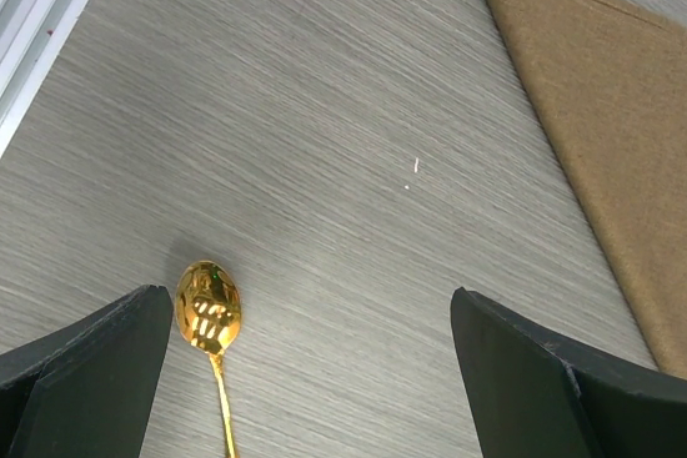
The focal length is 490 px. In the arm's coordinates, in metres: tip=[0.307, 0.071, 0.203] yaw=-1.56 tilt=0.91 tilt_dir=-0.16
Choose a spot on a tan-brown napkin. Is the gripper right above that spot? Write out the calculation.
Tan-brown napkin: at (621, 82)
Where the gripper would land: (253, 267)
Offset right in the picture ≈ 0.293 m
Offset up in the picture ≈ 0.144 m
Picture right, in the arm's axes = (cos(yaw), sin(yaw)) = (cos(-1.56), sin(-1.56)) = (0.011, -1.000)
Picture up, in the arm's axes = (-sin(yaw), cos(yaw)) = (1.000, 0.011)
Move = offset right · picture right + offset up · picture up = 0.293 · (0.011, -1.000) + 0.144 · (1.000, 0.011) = (0.147, -0.291) m
Goal = tip + move = (0.307, 0.071) + (0.147, -0.291) = (0.454, -0.220) m
Length of the move = √(0.147² + (-0.291)²) = 0.326 m
Lined up (within 0.02 m)? 0.326 ≥ 0.02, so no
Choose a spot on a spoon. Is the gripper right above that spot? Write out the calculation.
Spoon: at (207, 295)
Where the gripper would land: (253, 267)
Offset right in the picture ≈ -0.030 m
Offset up in the picture ≈ -0.014 m
Picture right, in the arm's axes = (cos(yaw), sin(yaw)) = (cos(-1.56), sin(-1.56)) = (0.011, -1.000)
Picture up, in the arm's axes = (-sin(yaw), cos(yaw)) = (1.000, 0.011)
Move = offset right · picture right + offset up · picture up = -0.030 · (0.011, -1.000) + (-0.014) · (1.000, 0.011) = (-0.014, 0.030) m
Goal = tip + move = (0.307, 0.071) + (-0.014, 0.030) = (0.293, 0.101) m
Length of the move = √((-0.014)² + 0.030²) = 0.033 m
Lined up (within 0.02 m)? 0.033 ≥ 0.02, so no
